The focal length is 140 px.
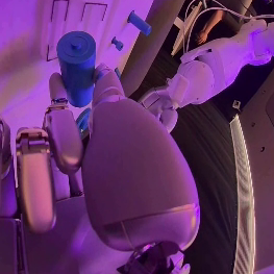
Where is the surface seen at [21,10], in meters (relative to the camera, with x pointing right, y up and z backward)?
(-0.087, 0.082, -0.065)

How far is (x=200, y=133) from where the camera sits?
73.78 inches

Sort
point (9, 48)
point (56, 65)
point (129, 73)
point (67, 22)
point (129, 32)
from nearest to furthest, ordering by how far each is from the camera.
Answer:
point (9, 48), point (67, 22), point (56, 65), point (129, 32), point (129, 73)

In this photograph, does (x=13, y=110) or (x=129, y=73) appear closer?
(x=13, y=110)

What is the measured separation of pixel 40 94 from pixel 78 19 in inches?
3.80

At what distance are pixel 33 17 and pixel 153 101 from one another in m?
0.347

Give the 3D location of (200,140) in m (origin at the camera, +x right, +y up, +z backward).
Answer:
(0.845, -0.049, -1.819)

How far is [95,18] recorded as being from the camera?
13.1 cm

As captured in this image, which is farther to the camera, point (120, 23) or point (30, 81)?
point (120, 23)

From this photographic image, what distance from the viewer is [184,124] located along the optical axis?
173.8 cm

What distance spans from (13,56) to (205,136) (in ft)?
7.074

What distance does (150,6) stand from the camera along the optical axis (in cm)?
27.8

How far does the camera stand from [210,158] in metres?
1.803

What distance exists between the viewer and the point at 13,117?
4.97 inches

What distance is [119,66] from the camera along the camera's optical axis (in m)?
0.337

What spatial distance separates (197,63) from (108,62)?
0.729 ft

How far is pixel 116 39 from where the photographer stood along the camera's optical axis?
0.741 feet

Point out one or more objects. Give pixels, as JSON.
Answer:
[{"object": "blue peg", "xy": [76, 67]}]
